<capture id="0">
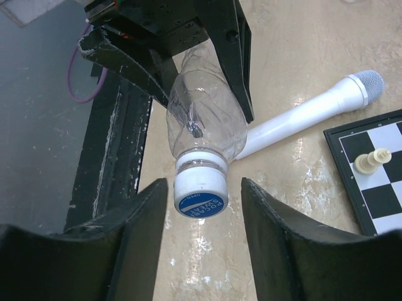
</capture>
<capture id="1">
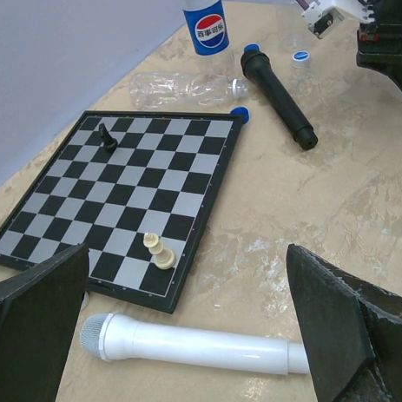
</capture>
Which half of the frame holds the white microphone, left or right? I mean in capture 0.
right

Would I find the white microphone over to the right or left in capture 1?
left

